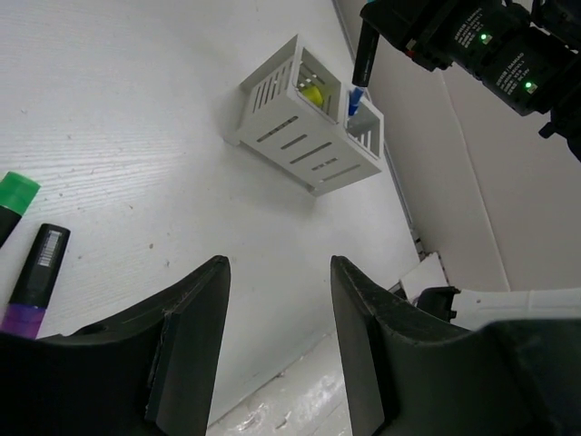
Input: Can you tell me which is farther away, the point at column 202, row 242 or the point at column 398, row 73? Use a full sentence.
Output: In terms of distance to the camera, between the point at column 202, row 242 and the point at column 398, row 73 the larger belongs to the point at column 398, row 73.
Input: From where this photo was taken, how far away is the point at column 124, row 15? Use a full sentence.
Output: The camera sees the point at column 124, row 15 at a depth of 16.7 in.
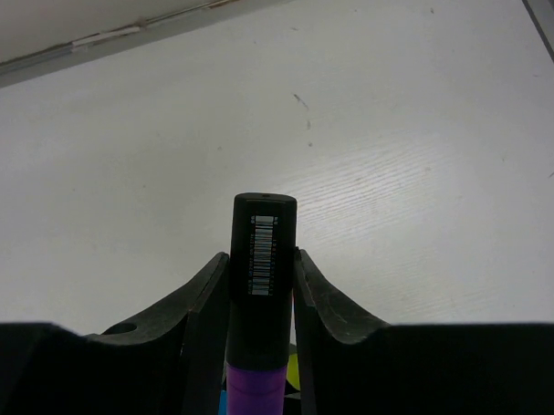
Input: From where this photo was taken, how far away is the point at column 142, row 191? Use a full sentence.
Output: The camera sees the point at column 142, row 191 at a depth of 14.4 in.
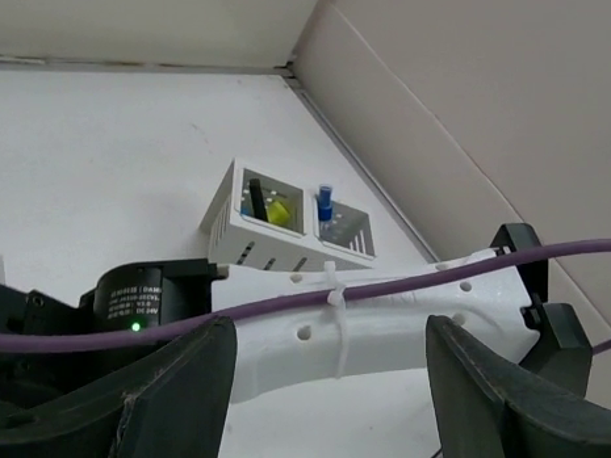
Input: From where this photo was taken, how far away is the point at column 423, row 127? Use a full sentence.
Output: The camera sees the point at column 423, row 127 at a depth of 35.5 in.
